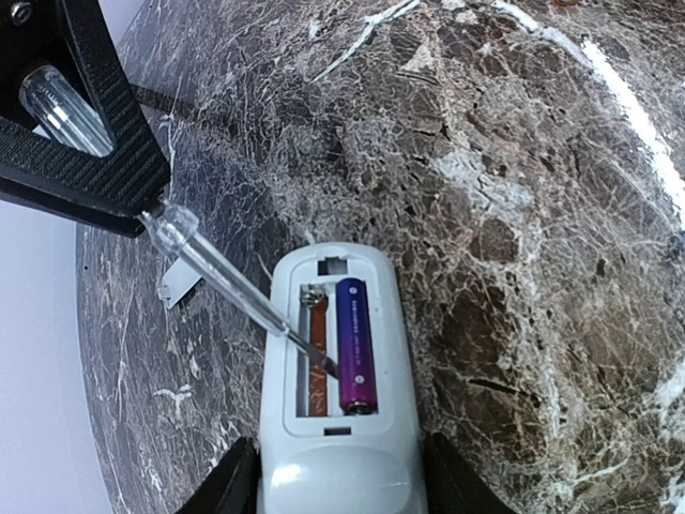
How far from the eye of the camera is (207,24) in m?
0.27

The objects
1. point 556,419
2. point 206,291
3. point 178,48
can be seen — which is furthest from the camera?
point 178,48

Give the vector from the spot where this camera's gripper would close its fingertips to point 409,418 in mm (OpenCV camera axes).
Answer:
(17, -13, -4)

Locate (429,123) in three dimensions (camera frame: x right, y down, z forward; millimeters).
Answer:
(38, -53, 135)

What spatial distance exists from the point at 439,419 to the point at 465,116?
0.11 m

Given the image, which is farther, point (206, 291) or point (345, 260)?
point (206, 291)

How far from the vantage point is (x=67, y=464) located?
0.39 m

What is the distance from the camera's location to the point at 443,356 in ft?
0.41

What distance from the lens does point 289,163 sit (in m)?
0.18

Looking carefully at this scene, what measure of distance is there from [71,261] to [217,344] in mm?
486

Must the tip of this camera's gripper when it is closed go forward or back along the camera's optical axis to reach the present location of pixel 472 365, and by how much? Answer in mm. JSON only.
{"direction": "forward", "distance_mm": 25}

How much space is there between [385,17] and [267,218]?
4.74 inches

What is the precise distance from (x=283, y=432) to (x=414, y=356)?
0.210 feet

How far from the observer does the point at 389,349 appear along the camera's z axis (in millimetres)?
101

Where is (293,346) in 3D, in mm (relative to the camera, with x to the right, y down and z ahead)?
(-11, 25, 102)

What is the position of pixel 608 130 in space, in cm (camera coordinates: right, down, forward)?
(9.0, -4.2, 9.2)

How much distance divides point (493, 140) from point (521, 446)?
10.7 centimetres

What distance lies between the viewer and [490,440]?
0.11 metres

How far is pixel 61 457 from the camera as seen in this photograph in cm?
38.9

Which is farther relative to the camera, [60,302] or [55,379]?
[60,302]

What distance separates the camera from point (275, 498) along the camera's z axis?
7.5cm

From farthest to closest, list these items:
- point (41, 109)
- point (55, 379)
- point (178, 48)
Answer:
point (55, 379) > point (178, 48) > point (41, 109)

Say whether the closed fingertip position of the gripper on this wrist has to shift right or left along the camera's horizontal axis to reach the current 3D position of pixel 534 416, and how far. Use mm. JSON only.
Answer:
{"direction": "right", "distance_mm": 64}

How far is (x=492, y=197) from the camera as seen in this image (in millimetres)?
118

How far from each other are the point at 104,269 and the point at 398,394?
408 millimetres

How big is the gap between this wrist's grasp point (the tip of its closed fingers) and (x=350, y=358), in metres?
0.03

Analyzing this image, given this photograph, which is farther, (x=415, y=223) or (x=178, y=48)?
(x=178, y=48)
